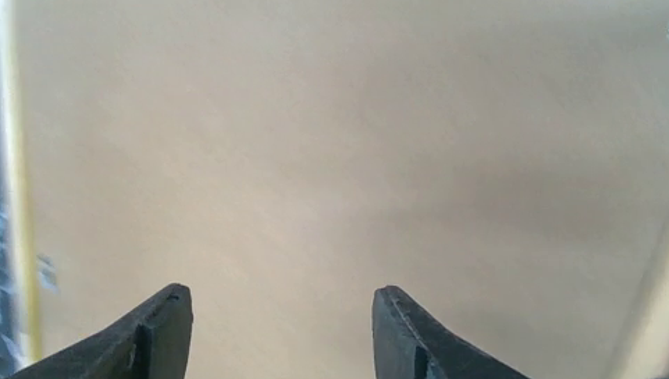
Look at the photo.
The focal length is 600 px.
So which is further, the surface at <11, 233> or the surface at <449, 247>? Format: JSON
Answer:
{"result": "surface at <11, 233>"}
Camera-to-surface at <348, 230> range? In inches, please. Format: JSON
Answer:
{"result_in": 10.1}
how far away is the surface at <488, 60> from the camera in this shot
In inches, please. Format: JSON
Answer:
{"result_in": 8.5}
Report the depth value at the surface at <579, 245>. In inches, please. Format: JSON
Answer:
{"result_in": 8.5}
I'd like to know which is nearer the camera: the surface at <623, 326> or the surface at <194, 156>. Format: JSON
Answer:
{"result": "surface at <623, 326>"}
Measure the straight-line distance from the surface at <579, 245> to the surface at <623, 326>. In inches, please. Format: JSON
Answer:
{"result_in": 1.3}
